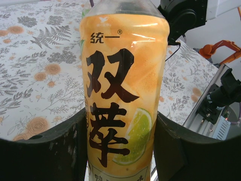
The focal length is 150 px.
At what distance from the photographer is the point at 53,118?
348 millimetres

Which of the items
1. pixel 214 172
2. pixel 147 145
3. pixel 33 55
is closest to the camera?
pixel 214 172

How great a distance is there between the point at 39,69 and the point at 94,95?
0.388 m

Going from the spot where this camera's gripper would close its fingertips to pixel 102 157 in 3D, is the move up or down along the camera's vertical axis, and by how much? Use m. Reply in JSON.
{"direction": "down", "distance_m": 0.026}

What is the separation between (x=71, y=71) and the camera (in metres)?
0.439

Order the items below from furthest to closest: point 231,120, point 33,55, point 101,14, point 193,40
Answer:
point 193,40
point 231,120
point 33,55
point 101,14

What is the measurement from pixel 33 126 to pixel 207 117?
0.512m

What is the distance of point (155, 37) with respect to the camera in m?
0.081

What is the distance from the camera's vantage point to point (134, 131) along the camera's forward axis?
0.302ft

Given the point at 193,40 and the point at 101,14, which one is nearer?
the point at 101,14

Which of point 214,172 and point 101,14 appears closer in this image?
point 214,172

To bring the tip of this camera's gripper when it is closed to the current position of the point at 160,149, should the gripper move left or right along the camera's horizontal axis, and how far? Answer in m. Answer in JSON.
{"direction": "right", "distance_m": 0.027}

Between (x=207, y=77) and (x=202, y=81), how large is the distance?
53 mm

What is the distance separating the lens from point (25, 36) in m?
0.461

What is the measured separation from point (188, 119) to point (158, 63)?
1.454ft

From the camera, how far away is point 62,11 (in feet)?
1.940

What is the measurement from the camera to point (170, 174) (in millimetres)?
80

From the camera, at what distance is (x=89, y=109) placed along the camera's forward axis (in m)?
0.097

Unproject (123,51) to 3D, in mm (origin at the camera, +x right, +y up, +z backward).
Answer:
(2, 21, -78)

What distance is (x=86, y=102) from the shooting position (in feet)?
0.330

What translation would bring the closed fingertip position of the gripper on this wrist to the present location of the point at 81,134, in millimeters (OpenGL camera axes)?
(-28, -12, 45)

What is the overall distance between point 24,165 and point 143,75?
67 millimetres

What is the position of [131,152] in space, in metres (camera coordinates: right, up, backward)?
(0.008, -0.040, -0.095)

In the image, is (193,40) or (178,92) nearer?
(178,92)

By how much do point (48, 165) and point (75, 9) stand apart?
697 millimetres

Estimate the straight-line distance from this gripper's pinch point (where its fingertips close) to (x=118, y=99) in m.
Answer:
0.065

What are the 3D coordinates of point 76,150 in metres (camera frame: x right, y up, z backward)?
(-0.028, -0.039, -0.095)
